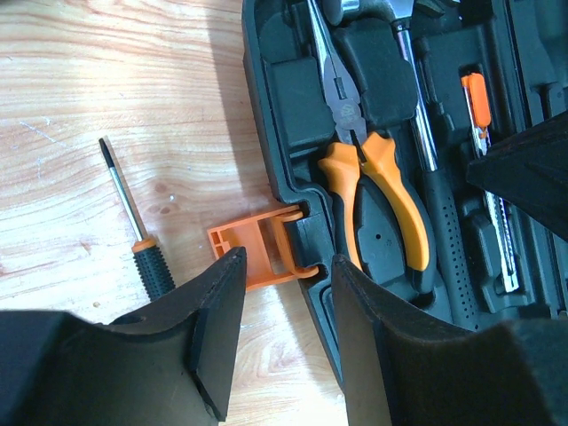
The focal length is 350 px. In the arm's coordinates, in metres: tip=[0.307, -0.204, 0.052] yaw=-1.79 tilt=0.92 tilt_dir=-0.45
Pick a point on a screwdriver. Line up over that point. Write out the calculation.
Screwdriver: pixel (156, 279)
Going straight down, the gripper lands at: (270, 252)
Gap right in the image ≈ -0.054 m
Gap up in the image ≈ -0.013 m
Image right, in the arm's axes = (cos(yaw), sin(yaw)) = (cos(-1.79), sin(-1.79)) = (-0.217, -0.976)
Image up, in the arm's axes = (-sin(yaw), cos(yaw)) = (0.976, -0.217)
Move = gap right × image right + gap up × image up = -0.054 × (-0.217, -0.976) + (-0.013) × (0.976, -0.217) = (-0.001, 0.056) m
New position = tip + move = (0.307, -0.204) + (-0.001, 0.056) = (0.306, -0.148) m
Distance to move = √((-0.001)² + 0.056²) = 0.056 m
Lined up before the move (within 0.02 m)? 0.056 ≥ 0.02, so no
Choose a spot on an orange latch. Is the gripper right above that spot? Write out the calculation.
Orange latch: pixel (243, 232)
Going straight down, the gripper lands at: (270, 252)
Gap right in the image ≈ -0.014 m
Gap up in the image ≈ 0.009 m
Image right, in the arm's axes = (cos(yaw), sin(yaw)) = (cos(-1.79), sin(-1.79)) = (-0.217, -0.976)
Image up, in the arm's axes = (-sin(yaw), cos(yaw)) = (0.976, -0.217)
Move = gap right × image right + gap up × image up = -0.014 × (-0.217, -0.976) + 0.009 × (0.976, -0.217) = (0.012, 0.012) m
New position = tip + move = (0.307, -0.204) + (0.012, 0.012) = (0.319, -0.192) m
Distance to move = √(0.012² + 0.012²) = 0.017 m
Lined up (within 0.02 m)? 0.017 < 0.02, so yes
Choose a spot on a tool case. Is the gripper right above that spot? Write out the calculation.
Tool case: pixel (511, 42)
Going straight down, the gripper lands at: (270, 252)
Gap right in the image ≈ 0.129 m
Gap up in the image ≈ 0.120 m
Image right, in the arm's axes = (cos(yaw), sin(yaw)) = (cos(-1.79), sin(-1.79)) = (-0.217, -0.976)
Image up, in the arm's axes = (-sin(yaw), cos(yaw)) = (0.976, -0.217)
Move = gap right × image right + gap up × image up = 0.129 × (-0.217, -0.976) + 0.120 × (0.976, -0.217) = (0.089, -0.152) m
New position = tip + move = (0.307, -0.204) + (0.089, -0.152) = (0.396, -0.356) m
Distance to move = √(0.089² + (-0.152)²) = 0.176 m
Lined up (within 0.02 m)? 0.176 ≥ 0.02, so no
